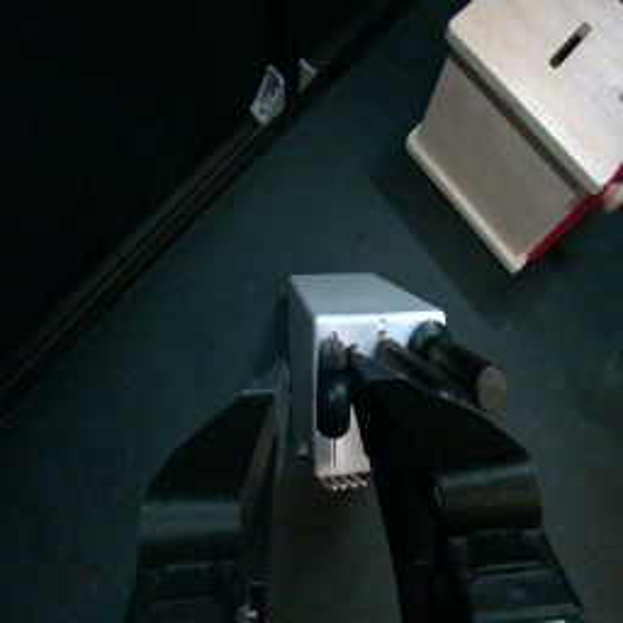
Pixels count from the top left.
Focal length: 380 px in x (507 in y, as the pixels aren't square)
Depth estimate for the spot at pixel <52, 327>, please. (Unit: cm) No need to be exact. 29
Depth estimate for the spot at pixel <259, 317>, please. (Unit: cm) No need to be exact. 31
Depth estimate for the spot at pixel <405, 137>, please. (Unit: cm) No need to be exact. 37
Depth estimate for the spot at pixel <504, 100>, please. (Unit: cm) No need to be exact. 26
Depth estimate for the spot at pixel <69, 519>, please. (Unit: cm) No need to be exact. 26
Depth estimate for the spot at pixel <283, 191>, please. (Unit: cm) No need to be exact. 35
